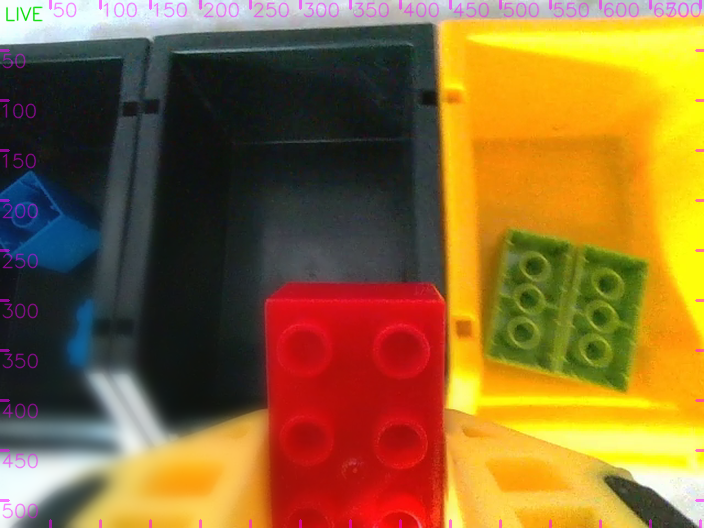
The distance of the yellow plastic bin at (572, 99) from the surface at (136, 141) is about 198 millimetres.
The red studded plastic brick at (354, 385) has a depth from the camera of 75 millimetres.
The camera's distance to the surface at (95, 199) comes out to 253 millimetres.
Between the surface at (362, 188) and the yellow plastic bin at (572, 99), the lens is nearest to the yellow plastic bin at (572, 99).
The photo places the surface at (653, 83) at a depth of 190 millimetres.
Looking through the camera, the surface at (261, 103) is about 213 millimetres away.
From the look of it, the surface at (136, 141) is 174 millimetres from the camera.
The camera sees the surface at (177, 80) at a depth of 184 millimetres.
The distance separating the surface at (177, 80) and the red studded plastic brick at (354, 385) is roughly 167 millimetres.
